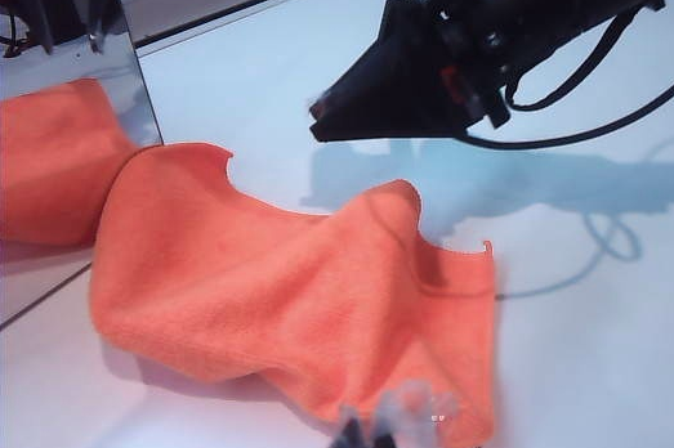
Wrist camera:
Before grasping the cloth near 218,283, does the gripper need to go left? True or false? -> true
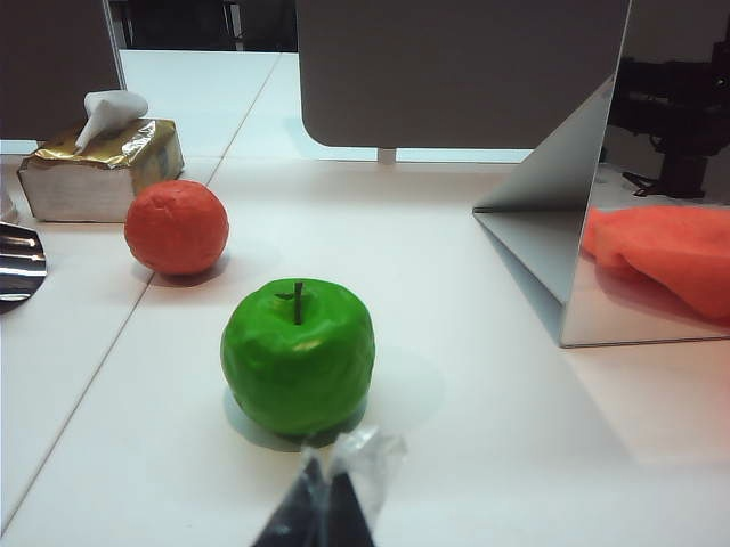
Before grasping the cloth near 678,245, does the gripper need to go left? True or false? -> false
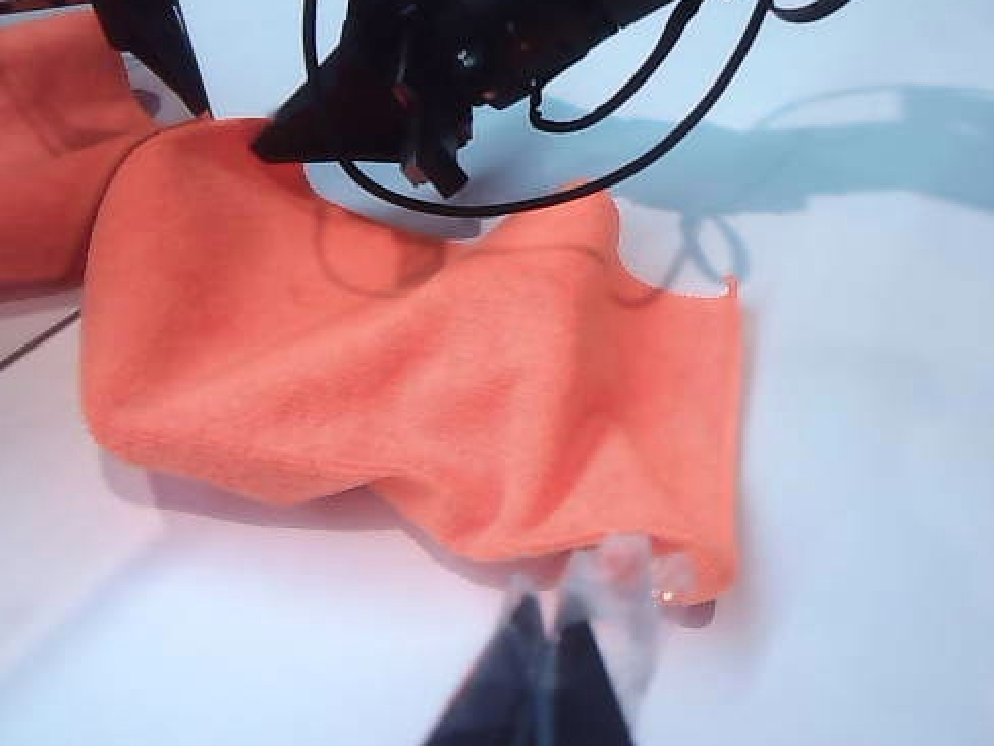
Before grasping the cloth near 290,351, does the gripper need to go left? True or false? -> true
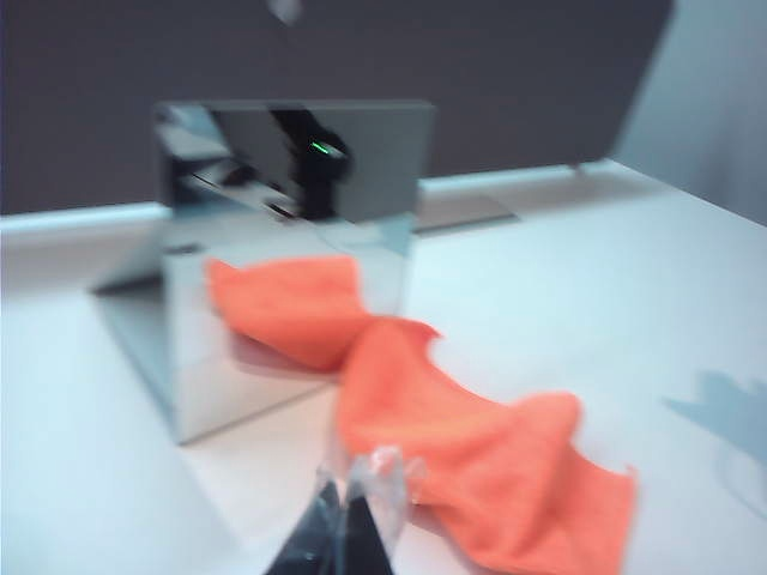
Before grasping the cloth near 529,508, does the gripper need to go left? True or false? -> false
